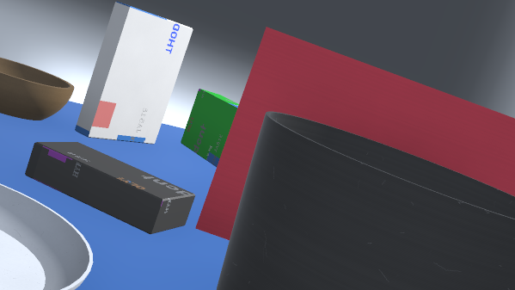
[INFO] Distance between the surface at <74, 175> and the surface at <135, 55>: 19 cm
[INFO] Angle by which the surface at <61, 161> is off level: 89°
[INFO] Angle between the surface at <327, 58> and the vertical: 0°
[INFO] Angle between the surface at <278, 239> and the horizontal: 86°
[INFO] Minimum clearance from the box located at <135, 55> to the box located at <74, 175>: 12 cm
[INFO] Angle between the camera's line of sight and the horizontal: 7°
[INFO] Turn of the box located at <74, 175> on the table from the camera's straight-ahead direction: 72°
